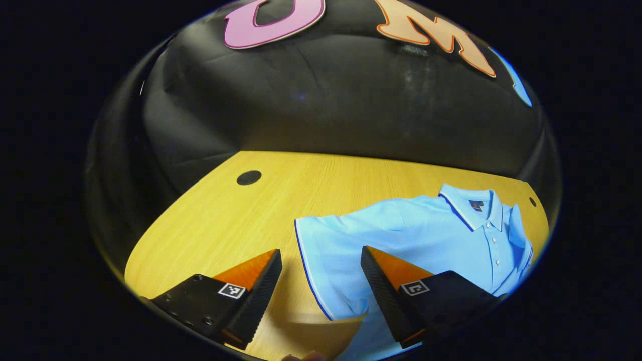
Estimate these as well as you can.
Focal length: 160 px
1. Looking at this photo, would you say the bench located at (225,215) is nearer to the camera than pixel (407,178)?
yes
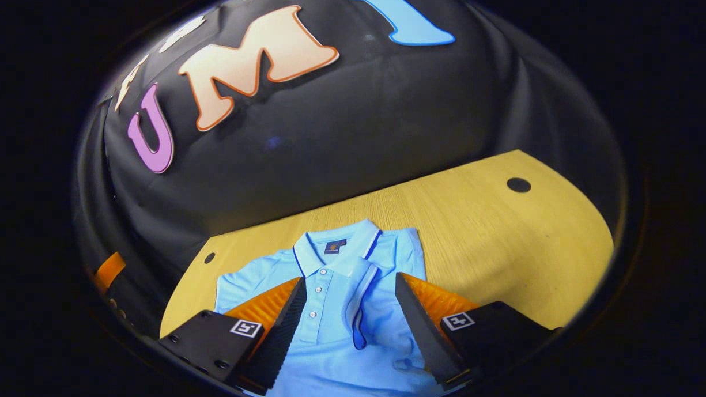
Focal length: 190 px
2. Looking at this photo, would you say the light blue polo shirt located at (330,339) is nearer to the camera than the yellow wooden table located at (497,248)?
yes
